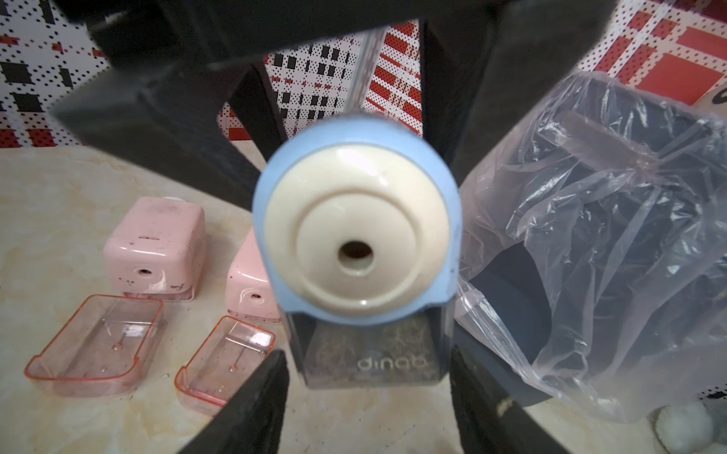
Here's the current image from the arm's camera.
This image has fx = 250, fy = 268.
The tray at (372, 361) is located 0.6 inches from the end effector's fingertips.
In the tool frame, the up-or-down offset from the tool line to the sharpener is 2.2 inches up.
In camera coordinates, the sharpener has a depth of 2.5 inches.
